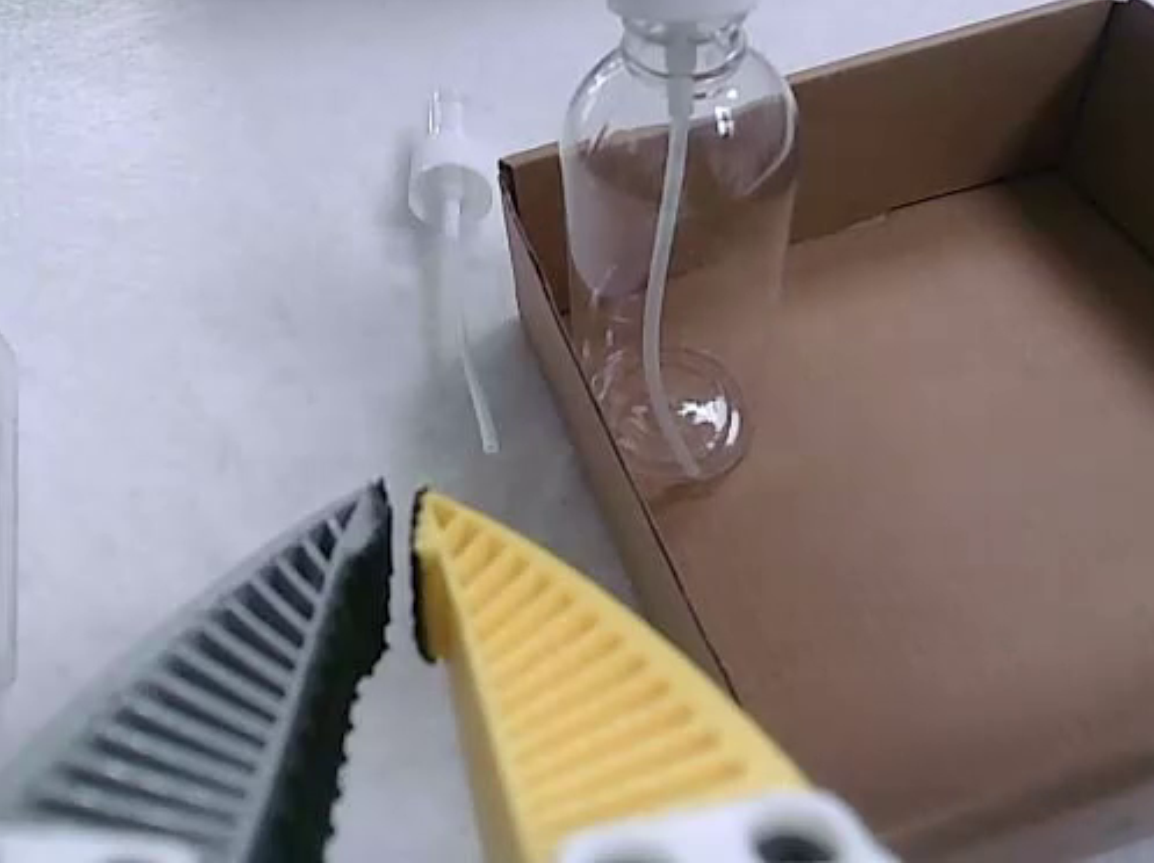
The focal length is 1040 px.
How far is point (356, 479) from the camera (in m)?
0.24
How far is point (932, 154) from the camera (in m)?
0.26
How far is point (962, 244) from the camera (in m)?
0.26
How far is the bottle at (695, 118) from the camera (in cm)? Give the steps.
Real size ≈ 3.9 cm
Edges: (567, 118), (795, 118)
Apparent size = 795 - 567 = 228 px
Distance from the camera = focal length × real size / apparent size = 1040 × 3.9 / 228 = 17.8 cm
